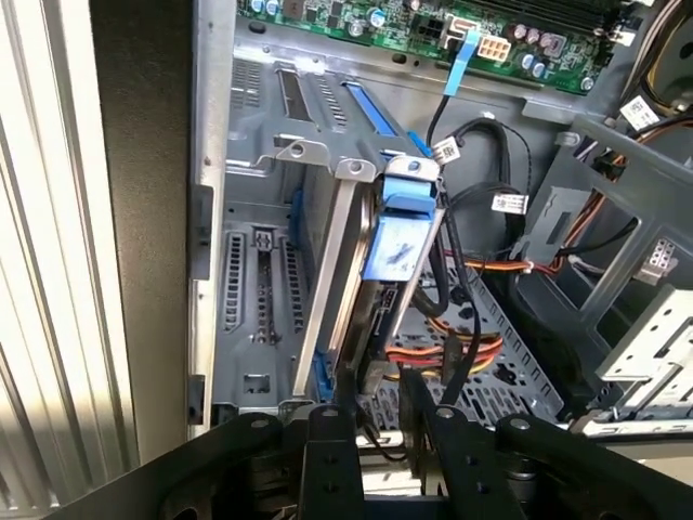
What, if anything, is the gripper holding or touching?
The gripper doesn't clearly appear to be holding anything, though its tips are close to the parts inside the case.
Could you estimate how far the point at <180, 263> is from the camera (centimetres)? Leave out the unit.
12.1
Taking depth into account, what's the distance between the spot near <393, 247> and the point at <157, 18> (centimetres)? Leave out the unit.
9.6
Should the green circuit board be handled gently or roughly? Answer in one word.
Gently
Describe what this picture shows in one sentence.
A black gripper reaches into an open metal computer case containing a drive cage with blue parts, bundles of cables and a green circuit board.
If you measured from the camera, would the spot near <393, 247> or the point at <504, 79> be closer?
spot near <393, 247>
